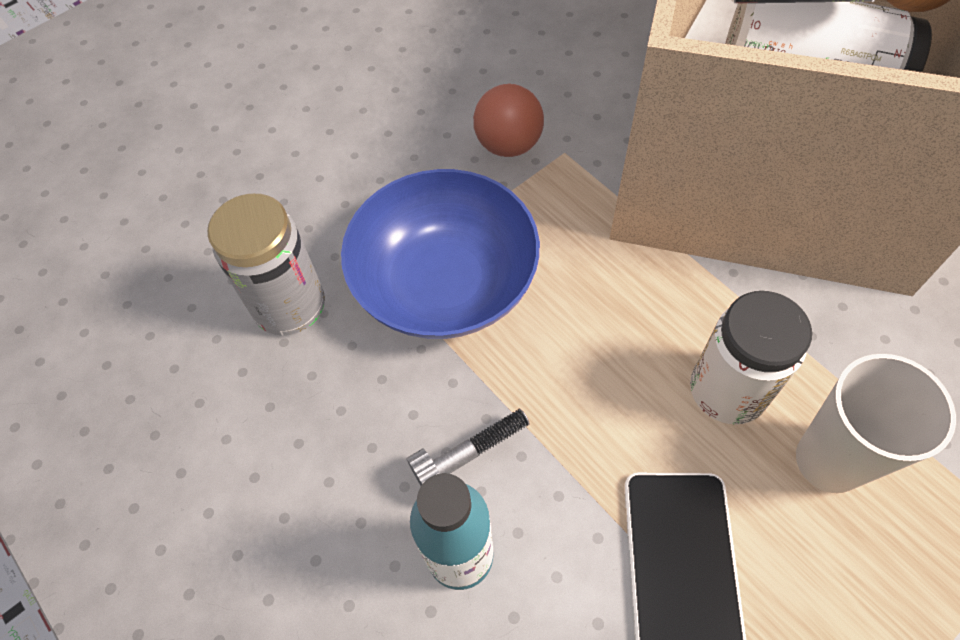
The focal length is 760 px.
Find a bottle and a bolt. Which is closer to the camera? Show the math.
Bottle: pixel (452, 531), depth ≈ 43.1 cm
Bolt: pixel (466, 448), depth ≈ 56.7 cm
Compare the depths: 43.1 < 56.7
Closer: bottle
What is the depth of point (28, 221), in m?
0.718
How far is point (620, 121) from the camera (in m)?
0.750
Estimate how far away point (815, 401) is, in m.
0.602
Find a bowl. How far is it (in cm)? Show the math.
Position in the image: (440, 253)
Endpoints: (341, 254), (539, 254)
Size in pixels = 539 - 341 = 198 px
Real size ≈ 16.6 cm
Distance from the camera = focal length * real size / size in pixels = 760 * 16.6 / 198 = 63.7 cm
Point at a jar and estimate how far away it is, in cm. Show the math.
Position in the image: (750, 356)
Endpoints: (714, 329), (784, 385)
Size in pixels = sqrt((784 - 714)^2 + (385 - 329)^2) = 90 px
Real size ≈ 6.0 cm
Distance from the camera = focal length * real size / size in pixels = 760 * 6.0 / 90 = 50.7 cm
